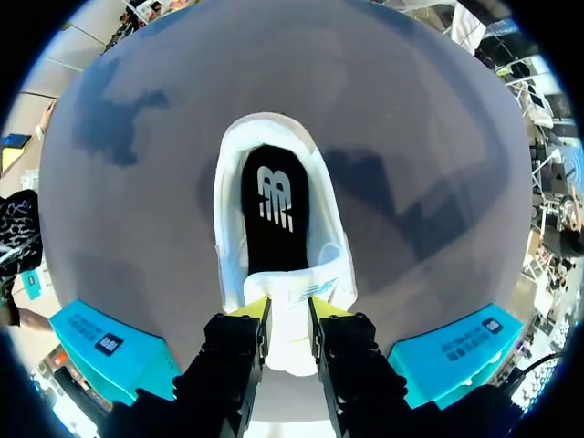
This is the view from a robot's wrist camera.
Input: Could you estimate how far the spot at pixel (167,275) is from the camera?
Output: around 0.224 m
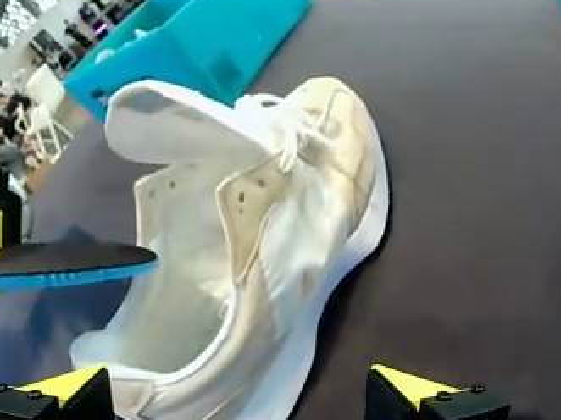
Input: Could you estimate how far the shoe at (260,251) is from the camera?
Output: around 0.163 m
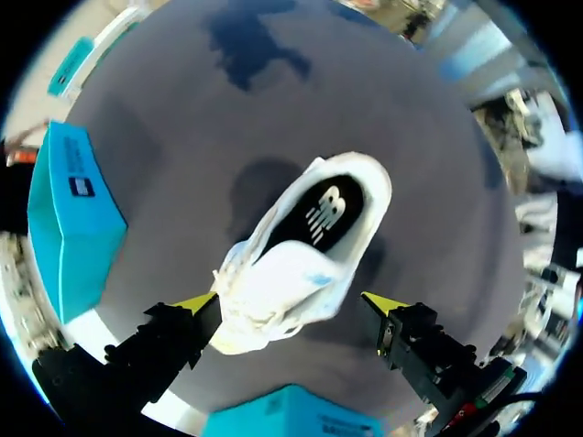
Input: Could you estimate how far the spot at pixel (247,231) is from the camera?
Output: around 0.247 m
